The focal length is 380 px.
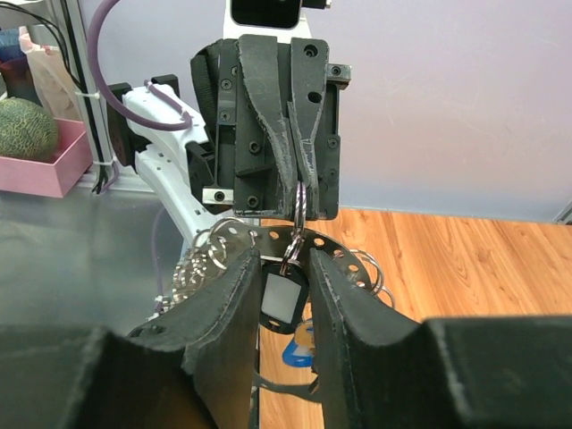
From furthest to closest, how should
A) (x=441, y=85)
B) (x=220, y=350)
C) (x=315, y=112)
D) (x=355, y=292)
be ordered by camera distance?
(x=441, y=85), (x=315, y=112), (x=355, y=292), (x=220, y=350)

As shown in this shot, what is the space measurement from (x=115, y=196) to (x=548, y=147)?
0.834m

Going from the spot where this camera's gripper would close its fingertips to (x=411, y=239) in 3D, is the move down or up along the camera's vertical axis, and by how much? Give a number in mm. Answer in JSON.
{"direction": "down", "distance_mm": 32}

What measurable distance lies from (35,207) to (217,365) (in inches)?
28.38

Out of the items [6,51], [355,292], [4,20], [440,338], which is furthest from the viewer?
[6,51]

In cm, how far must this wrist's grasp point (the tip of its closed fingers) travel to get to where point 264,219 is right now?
4.1

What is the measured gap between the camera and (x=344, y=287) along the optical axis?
102mm

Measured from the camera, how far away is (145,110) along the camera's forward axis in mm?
450

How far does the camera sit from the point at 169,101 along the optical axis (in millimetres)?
448

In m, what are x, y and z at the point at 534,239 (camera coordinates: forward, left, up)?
(0.786, -0.515, -0.051)

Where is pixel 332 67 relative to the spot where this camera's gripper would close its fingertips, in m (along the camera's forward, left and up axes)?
(0.077, -0.033, 0.104)

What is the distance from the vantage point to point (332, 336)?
0.090m

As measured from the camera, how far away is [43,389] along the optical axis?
0.031 metres

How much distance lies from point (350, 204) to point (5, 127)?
647 millimetres

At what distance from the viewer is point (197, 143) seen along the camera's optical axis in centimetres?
37.6

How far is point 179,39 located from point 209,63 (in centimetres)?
34.6

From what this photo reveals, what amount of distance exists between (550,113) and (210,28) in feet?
2.016

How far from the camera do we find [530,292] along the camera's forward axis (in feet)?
2.248

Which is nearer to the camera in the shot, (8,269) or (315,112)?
(315,112)

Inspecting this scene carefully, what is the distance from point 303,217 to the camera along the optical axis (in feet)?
0.468

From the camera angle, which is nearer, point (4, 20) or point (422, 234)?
point (4, 20)

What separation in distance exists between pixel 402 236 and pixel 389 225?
0.111 feet

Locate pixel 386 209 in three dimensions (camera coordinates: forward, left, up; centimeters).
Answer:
(84.0, -22.1, 1.1)

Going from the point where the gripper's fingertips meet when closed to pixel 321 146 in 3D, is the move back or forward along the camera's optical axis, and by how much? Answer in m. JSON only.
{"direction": "forward", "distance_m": 0.067}

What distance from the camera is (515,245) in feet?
2.506

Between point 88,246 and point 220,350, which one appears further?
point 88,246

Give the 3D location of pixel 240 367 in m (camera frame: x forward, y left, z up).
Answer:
(0.104, 0.012, -0.041)
